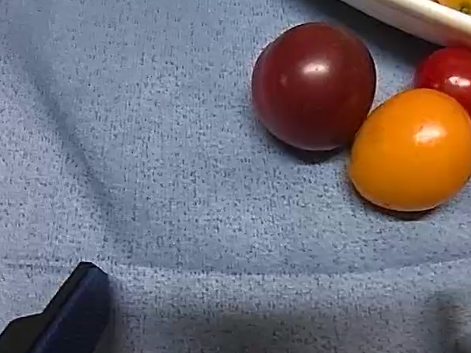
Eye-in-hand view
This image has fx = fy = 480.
[request] A gripper sweeps horizontally across the image from the right edge to the left edge. Which does it pass first, the red tomato at pixel [455, 79] or the dark plum?
[reply] the red tomato
[request] To grab the dark plum from the side while staying clear of the red tomato at pixel [455, 79], approach from its left or right side, camera's view?
[reply] left
